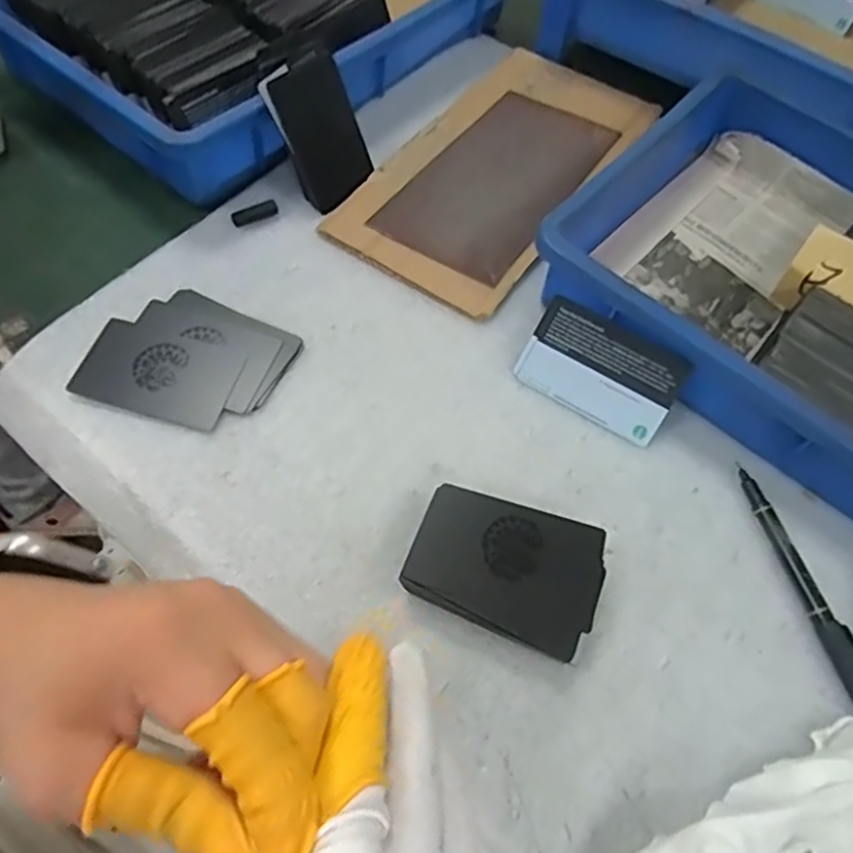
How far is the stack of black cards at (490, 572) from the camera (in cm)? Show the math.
Edge pixels: (419, 525), (598, 603)
Actual size ≈ 9.6 cm
Size in the image = √((598 − 419)² + (603 − 525)²) = 195 px
Focal length ≈ 670 px
Distance = focal length × actual size ÷ size in the image = 670 × 9.6 ÷ 195 = 33.0 cm
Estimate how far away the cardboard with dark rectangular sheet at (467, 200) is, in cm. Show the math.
Edge pixels: (575, 73), (399, 278)
Actual size ≈ 19.9 cm
Size in the image = √((575 − 399)² + (278 − 73)²) = 270 px
Distance = focal length × actual size ÷ size in the image = 670 × 19.9 ÷ 270 = 49.4 cm
